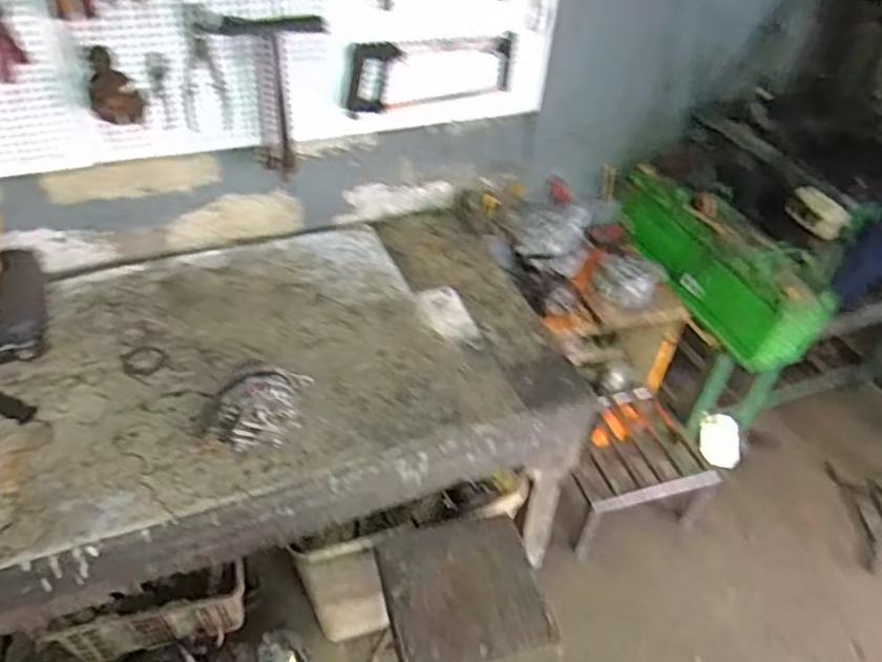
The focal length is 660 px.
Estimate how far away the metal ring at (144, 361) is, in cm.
126.6
